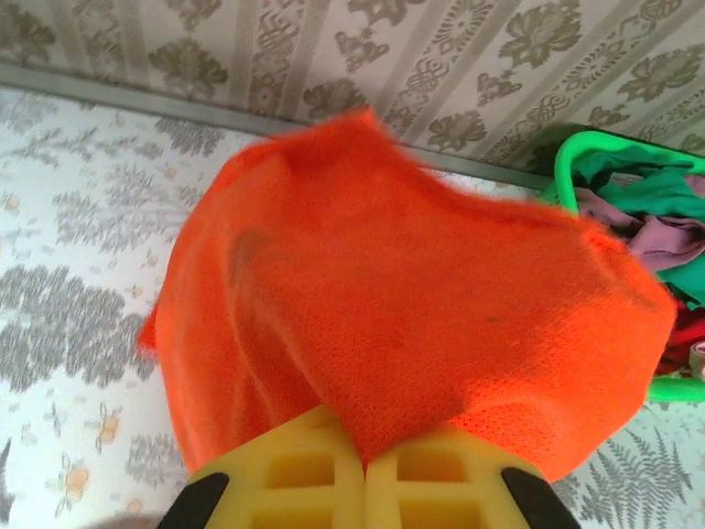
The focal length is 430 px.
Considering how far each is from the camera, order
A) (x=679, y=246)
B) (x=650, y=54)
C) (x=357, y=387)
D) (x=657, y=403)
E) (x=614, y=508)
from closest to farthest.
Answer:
(x=357, y=387)
(x=679, y=246)
(x=650, y=54)
(x=614, y=508)
(x=657, y=403)

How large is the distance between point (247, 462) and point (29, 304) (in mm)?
329

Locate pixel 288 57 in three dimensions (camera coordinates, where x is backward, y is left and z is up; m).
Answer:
(-0.381, 0.061, 0.185)

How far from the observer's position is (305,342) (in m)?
0.091

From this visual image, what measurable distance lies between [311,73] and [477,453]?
39.6 cm

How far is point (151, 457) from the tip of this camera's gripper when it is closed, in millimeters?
278

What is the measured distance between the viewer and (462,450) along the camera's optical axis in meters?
0.070

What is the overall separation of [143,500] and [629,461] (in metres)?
0.455

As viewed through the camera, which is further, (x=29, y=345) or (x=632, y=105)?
(x=632, y=105)

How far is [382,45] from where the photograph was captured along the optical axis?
370 millimetres

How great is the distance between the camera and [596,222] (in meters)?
0.385

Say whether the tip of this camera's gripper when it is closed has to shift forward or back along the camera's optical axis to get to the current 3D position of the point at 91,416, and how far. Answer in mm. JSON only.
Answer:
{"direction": "forward", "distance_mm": 208}

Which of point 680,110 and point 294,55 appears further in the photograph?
point 680,110

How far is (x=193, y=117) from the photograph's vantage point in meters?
0.403

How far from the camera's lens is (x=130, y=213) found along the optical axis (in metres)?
0.356

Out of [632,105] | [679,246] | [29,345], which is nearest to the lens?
[29,345]

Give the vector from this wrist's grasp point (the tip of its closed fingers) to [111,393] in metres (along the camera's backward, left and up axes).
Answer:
(-0.216, 0.180, -0.059)

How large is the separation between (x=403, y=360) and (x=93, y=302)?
319 millimetres

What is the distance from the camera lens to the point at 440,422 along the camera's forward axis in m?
0.077

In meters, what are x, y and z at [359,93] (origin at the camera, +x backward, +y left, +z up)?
(-0.422, -0.003, 0.170)

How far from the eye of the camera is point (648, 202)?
1.214 feet

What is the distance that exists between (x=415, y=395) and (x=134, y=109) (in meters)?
0.411

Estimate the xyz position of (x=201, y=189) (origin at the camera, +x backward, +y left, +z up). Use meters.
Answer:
(-0.382, 0.139, 0.068)

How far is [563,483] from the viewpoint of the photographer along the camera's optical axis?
1.331 ft

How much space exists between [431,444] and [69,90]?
0.444 m

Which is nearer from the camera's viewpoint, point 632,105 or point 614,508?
point 614,508

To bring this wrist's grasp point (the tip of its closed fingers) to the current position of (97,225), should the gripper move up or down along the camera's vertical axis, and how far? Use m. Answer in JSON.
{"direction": "up", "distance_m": 0.066}
